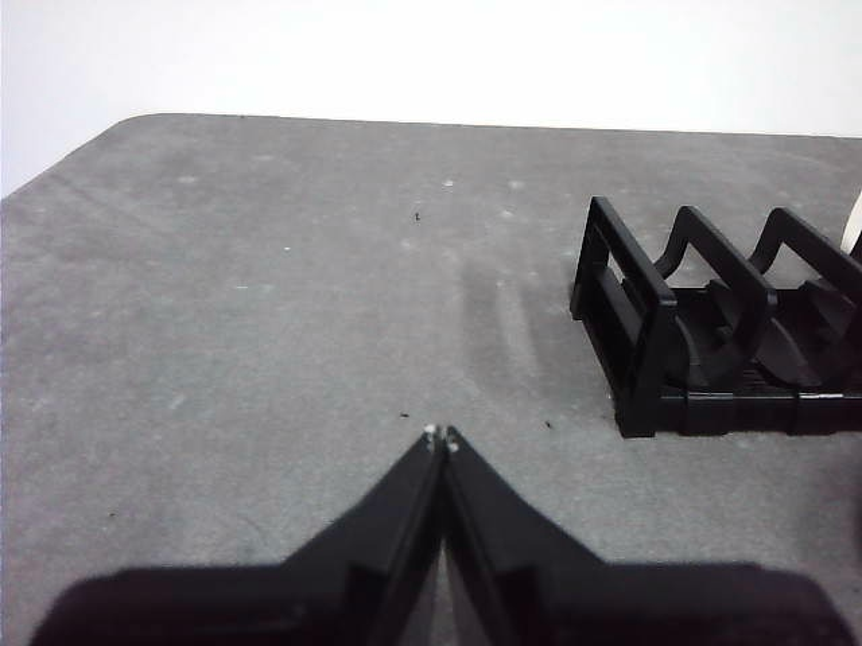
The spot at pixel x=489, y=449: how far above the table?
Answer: It's 0 millimeters up.
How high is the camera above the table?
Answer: It's 210 millimeters up.
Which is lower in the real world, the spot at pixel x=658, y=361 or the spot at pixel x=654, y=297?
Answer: It's the spot at pixel x=658, y=361.
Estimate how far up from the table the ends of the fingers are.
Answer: The tips are 114 millimeters up.
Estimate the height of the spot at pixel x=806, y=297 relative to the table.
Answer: It's 21 millimeters up.
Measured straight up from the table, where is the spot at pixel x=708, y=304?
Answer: It's 15 millimeters up.
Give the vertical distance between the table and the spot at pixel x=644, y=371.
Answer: It's 37 millimeters up.
